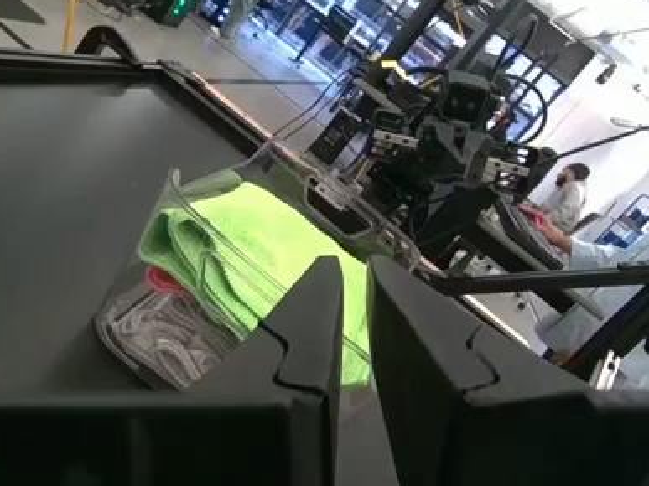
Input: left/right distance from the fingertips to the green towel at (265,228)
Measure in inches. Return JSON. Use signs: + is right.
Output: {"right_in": -1.4}
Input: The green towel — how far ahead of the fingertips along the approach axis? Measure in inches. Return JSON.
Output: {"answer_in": 7.9}
